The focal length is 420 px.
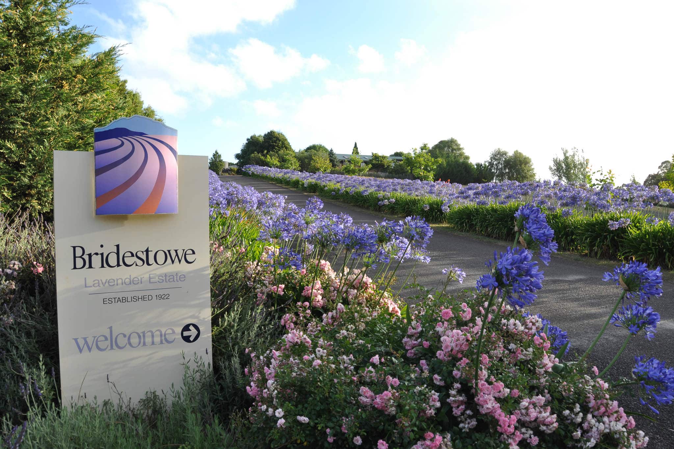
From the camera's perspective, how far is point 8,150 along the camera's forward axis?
5762 mm

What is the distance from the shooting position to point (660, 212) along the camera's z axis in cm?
1109

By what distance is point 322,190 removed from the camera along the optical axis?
71.7 feet

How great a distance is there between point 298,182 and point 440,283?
2098 cm

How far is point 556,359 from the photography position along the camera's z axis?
2029 mm

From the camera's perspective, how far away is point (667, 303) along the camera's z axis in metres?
5.19

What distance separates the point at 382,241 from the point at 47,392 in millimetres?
2234

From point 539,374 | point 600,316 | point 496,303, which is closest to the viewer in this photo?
point 539,374

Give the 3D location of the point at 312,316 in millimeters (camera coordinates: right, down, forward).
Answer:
(-182, 681, 3148)

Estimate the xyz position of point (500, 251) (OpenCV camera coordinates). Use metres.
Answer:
(3.31, 0.54, 8.59)

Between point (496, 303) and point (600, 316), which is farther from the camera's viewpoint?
point (600, 316)

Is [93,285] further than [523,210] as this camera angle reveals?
Yes

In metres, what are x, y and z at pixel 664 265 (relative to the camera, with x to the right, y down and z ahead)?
(5.40, 0.68, 6.99)

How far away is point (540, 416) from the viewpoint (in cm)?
168

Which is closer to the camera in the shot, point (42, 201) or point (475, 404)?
point (475, 404)

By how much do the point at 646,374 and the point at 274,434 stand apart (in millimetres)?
1629

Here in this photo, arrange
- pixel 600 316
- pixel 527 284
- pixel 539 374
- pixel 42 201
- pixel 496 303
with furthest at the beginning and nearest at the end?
pixel 42 201 → pixel 600 316 → pixel 496 303 → pixel 539 374 → pixel 527 284

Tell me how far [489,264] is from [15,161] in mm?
6746

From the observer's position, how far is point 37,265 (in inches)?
137

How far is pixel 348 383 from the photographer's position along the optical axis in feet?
6.15

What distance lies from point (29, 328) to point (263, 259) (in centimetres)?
190

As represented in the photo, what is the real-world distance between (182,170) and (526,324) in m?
2.17

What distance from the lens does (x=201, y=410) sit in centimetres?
228
